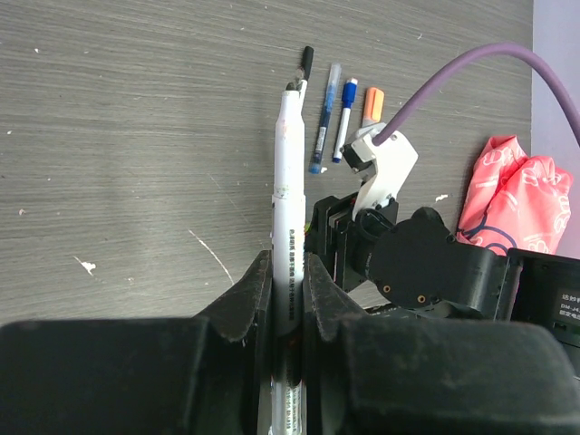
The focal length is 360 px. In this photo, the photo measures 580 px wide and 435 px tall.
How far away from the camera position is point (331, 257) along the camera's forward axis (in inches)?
13.18

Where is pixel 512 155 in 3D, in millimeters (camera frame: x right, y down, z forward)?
(374, -107, 592)

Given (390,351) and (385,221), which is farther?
(385,221)

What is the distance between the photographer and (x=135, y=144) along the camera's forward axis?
33.6 centimetres

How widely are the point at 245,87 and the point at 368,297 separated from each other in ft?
1.05

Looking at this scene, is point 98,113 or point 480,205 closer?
point 98,113

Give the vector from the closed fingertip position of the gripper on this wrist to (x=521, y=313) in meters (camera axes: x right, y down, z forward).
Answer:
(0.157, 0.046, 0.085)

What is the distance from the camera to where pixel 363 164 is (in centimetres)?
28.8

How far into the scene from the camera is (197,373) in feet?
0.13

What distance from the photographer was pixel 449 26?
1.851ft

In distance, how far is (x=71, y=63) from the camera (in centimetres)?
30.7

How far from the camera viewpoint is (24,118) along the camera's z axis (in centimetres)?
29.2

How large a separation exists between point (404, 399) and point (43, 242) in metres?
0.35

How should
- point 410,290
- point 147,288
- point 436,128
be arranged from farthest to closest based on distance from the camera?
point 436,128, point 147,288, point 410,290

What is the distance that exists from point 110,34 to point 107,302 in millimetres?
246

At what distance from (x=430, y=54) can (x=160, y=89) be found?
41.4cm

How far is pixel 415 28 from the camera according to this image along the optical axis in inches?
20.60

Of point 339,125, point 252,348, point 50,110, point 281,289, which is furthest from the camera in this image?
point 339,125

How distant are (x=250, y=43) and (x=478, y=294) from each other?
34.3cm

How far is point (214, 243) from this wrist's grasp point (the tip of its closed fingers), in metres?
0.24

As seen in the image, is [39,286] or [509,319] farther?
[39,286]

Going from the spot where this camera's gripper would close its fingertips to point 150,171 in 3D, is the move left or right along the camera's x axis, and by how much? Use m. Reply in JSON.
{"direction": "left", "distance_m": 0.133}

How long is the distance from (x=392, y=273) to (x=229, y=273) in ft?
0.71

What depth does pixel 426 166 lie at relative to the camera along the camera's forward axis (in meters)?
0.55

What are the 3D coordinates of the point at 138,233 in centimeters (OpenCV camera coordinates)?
(-14.6, 1.4, 34.1)

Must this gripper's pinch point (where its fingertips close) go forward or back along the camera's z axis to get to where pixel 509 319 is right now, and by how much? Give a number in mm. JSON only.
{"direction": "forward", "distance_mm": 88}

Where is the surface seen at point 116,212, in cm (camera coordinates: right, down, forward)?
(-16.2, -0.6, 33.0)
